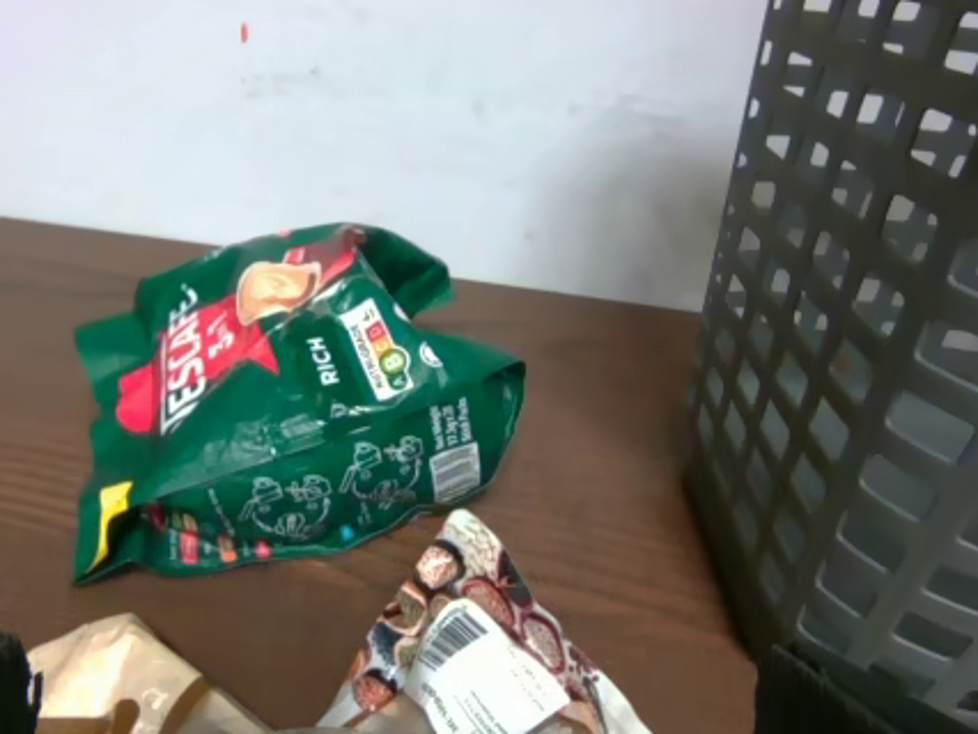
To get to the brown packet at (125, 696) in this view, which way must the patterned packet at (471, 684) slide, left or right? left
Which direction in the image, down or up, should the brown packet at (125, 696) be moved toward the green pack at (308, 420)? up
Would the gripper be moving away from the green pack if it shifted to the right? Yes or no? yes
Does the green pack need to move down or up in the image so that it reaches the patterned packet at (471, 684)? down
